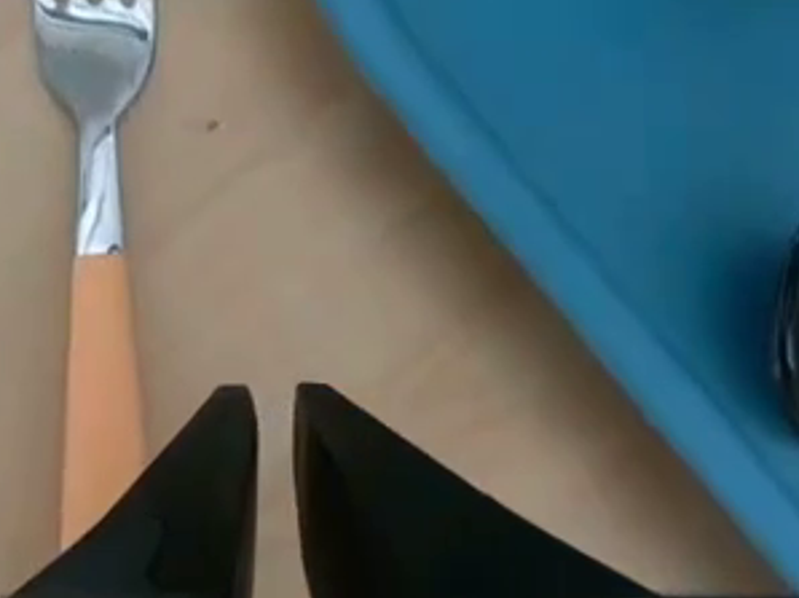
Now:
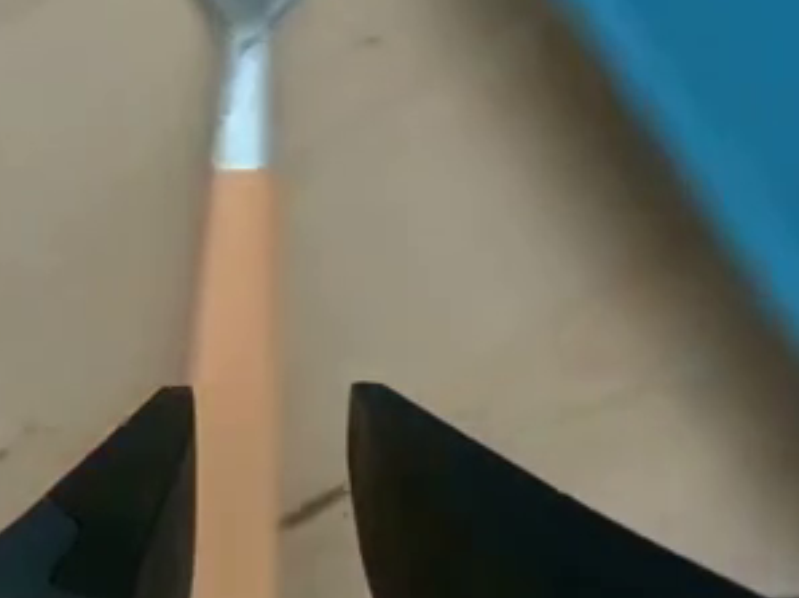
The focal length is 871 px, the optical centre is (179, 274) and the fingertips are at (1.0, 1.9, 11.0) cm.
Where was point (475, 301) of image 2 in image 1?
[328, 352]
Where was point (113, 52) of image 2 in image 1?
out of view
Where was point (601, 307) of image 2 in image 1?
[446, 345]
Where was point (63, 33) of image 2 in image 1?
out of view
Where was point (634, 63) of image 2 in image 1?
[432, 132]
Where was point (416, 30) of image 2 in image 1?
[251, 113]
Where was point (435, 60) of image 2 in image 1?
[269, 139]
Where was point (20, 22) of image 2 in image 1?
out of view
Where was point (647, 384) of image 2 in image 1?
[492, 409]
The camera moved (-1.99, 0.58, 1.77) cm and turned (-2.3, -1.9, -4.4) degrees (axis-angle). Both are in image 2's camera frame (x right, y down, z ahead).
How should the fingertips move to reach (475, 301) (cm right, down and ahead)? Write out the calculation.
Same point in image 1: (328, 352)
Lens distortion: small
Corrected for the turn = (328, 352) rotated by (2.3, 1.9, 4.4) degrees = (352, 330)
Shift in x = 352 - 475 = -123 px
Pixels from centre = 352 - 179 = 173 px
Depth = (focal length * move right - pixels from centre * move ahead) / shift = (871 * (-1.99) - 173 * 1.77) / (-123) = (-1733.29 - 306.21) / (-123) = -2039.5 / (-123) = 16.6 cm
Right of the camera = (x - centre x) * depth / focal length = (475 - 179) * 16.6 / 871 = 5.6 cm
Down from the camera = (y - centre y) * depth / focal length = (301 - 274) * 16.6 / 871 = 0.5 cm
From the fingertips = (right, down, depth) - fingertips = (5.6, 0.5, 16.6) - (1.0, 1.9, 11.0) = (4.6, -1.4, 5.6) cm
Between the fingers? no
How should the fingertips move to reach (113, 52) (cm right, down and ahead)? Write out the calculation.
Same point in image 1: out of view, so can't triangulate
Depth ≈ 15.0 cm
Right of the camera = (x - centre x) * depth / focal length = (113 - 179) * 15.0 / 871 = -1.1 cm
Down from the camera = (y - centre y) * depth / focal length = (52 - 274) * 15.0 / 871 = -3.8 cm
From the fingertips = (right, down, depth) - fingertips = (-1.1, -3.8, 15.0) - (1.0, 1.9, 11.0) = (-2.1, -5.7, 4.0) cm
Between the fingers? no
